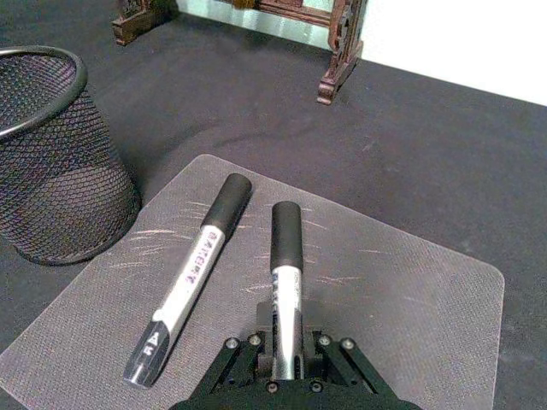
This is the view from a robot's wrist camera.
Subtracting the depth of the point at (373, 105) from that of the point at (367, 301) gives -12.2 cm.
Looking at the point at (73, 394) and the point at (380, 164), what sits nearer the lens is the point at (73, 394).
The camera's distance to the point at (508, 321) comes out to 18.7 cm.
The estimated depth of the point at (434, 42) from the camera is 32.6 cm.
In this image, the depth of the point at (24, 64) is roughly 18.9 cm.
